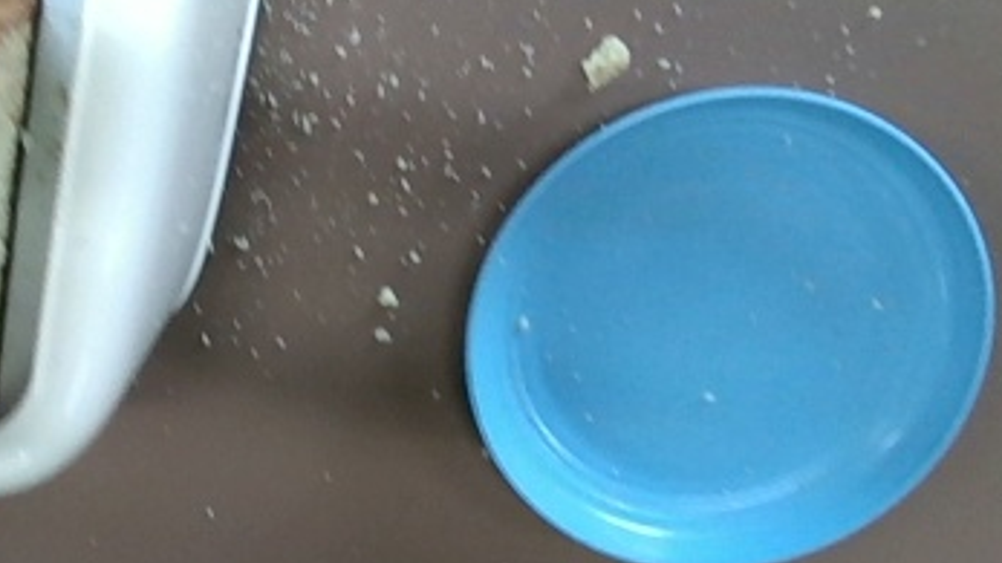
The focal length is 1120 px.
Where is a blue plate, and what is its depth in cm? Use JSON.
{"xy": [729, 336], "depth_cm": 44.4}
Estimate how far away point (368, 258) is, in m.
0.44
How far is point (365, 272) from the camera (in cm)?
44.6
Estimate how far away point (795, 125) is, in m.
0.40
